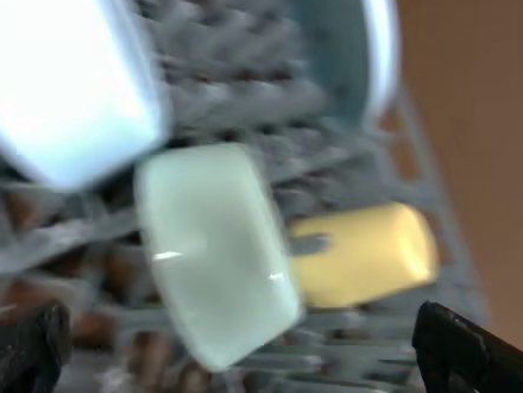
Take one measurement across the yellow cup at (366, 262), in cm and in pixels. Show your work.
Actual span ~ 7.0 cm
Opposite edges: (356, 209), (374, 301)
Apparent span = sqrt((374 - 356)**2 + (301 - 209)**2) = 94 px
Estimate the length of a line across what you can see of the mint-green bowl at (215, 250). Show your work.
Actual span ~ 9.7 cm
Opposite edges: (182, 149), (253, 350)
Apparent span = sqrt((253 - 182)**2 + (350 - 149)**2) = 213 px
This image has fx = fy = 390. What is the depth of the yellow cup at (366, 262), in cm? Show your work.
Distance from the camera = focal length * actual span / apparent span = 390 * 7.0 / 94 = 29.0 cm
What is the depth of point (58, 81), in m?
0.139
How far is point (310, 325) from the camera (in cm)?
28.1
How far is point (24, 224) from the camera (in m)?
0.203
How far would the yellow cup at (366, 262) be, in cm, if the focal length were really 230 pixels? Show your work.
Distance from the camera = focal length * actual span / apparent span = 230 * 7.0 / 94 = 17.1 cm
